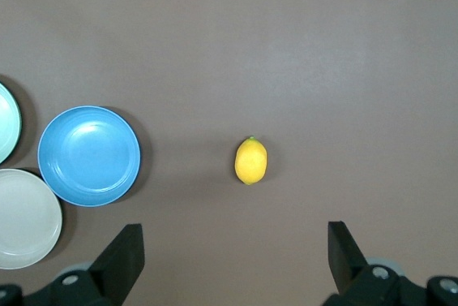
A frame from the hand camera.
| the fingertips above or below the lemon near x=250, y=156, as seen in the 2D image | below |
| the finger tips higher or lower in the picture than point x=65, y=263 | higher |
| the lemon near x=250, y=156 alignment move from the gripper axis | right by 0.3 centimetres and down by 6.8 centimetres |
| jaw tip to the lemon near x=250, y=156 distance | 41.4 centimetres |
